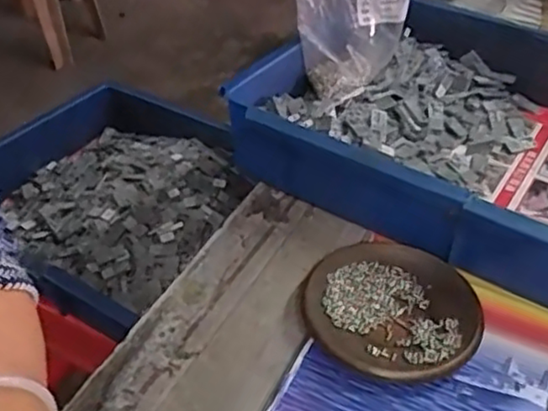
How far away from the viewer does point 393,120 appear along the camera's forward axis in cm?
57.8

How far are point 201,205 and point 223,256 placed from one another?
0.22 meters

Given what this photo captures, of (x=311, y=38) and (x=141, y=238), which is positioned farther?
(x=141, y=238)

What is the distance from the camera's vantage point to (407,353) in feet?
1.36

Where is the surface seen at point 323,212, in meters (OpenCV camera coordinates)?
(0.040, 0.005, 0.533)

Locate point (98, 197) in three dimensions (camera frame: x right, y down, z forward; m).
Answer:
(-0.189, -0.009, 0.723)

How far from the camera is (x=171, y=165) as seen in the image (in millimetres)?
770

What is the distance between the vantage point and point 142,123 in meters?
0.87

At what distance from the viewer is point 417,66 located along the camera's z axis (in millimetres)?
632

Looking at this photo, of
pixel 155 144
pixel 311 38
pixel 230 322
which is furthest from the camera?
pixel 155 144

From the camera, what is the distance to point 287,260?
1.594 ft

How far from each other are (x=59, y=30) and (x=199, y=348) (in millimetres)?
1894

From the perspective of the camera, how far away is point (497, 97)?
2.139 feet

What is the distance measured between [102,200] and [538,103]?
46.2 cm

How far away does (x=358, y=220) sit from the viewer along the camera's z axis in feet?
1.67

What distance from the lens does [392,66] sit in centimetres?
65.0

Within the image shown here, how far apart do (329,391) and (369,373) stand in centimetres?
2.7

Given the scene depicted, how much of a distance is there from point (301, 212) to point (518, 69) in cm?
28.2

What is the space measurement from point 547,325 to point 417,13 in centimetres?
35.6

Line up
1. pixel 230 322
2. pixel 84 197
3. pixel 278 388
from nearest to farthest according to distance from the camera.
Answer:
pixel 278 388
pixel 230 322
pixel 84 197

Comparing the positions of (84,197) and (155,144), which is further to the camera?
(155,144)

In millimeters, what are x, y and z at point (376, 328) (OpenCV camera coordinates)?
(66, 80, 432)
